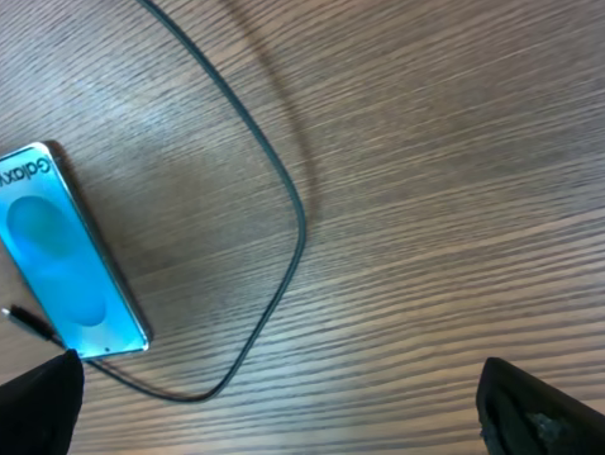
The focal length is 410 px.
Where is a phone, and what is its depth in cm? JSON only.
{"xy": [38, 218], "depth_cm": 25.4}
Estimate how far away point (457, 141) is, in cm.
18.0
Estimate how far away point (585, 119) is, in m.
0.16
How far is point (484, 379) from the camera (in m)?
0.09
